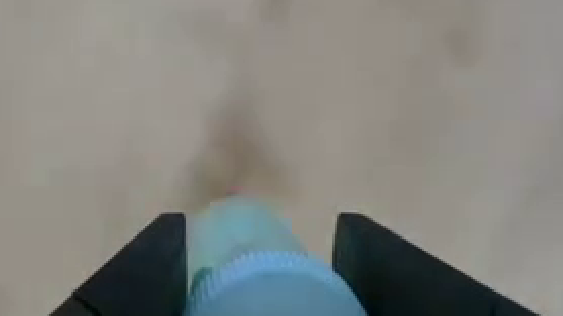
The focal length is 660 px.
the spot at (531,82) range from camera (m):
0.318
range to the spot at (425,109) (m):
0.306
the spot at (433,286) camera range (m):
0.081
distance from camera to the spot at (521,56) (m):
0.317
